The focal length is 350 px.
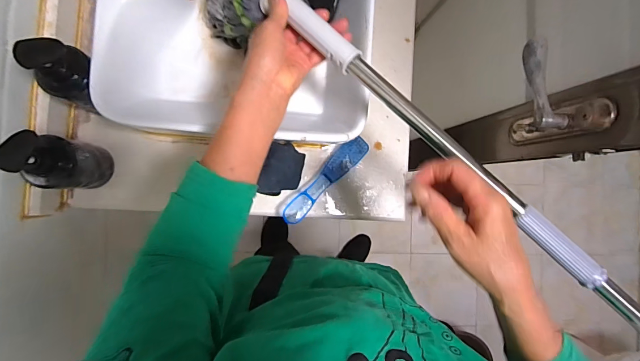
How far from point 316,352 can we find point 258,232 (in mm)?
1126

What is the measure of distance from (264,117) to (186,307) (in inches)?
8.30

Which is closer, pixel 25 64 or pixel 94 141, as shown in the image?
pixel 25 64

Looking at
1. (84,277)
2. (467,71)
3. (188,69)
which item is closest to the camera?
(188,69)

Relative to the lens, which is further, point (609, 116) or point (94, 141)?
point (94, 141)

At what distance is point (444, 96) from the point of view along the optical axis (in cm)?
82.9

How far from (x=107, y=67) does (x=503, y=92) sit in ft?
2.282

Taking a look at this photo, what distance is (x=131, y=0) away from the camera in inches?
18.28

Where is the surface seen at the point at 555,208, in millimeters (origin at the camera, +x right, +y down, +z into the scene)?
(1019, 120, 1489)

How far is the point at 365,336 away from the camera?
0.259 metres

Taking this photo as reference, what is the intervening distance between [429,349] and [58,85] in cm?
55.0

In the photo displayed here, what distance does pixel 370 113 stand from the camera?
2.034 feet

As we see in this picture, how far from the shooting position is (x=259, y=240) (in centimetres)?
133.5

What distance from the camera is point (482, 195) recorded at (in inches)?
11.60

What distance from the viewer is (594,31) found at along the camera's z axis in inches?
23.50

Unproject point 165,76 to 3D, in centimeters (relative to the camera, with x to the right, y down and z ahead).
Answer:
(-23.1, -15.7, 52.9)

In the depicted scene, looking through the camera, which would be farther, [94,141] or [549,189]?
[549,189]

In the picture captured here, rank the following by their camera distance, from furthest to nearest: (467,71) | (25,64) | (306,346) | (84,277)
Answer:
1. (467,71)
2. (84,277)
3. (25,64)
4. (306,346)

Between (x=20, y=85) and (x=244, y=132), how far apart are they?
34.2 centimetres

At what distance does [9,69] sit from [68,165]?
0.143 metres

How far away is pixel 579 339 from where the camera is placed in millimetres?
1433

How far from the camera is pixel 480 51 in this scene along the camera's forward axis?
0.718m

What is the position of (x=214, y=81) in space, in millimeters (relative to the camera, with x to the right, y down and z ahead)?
(-174, -164, 579)
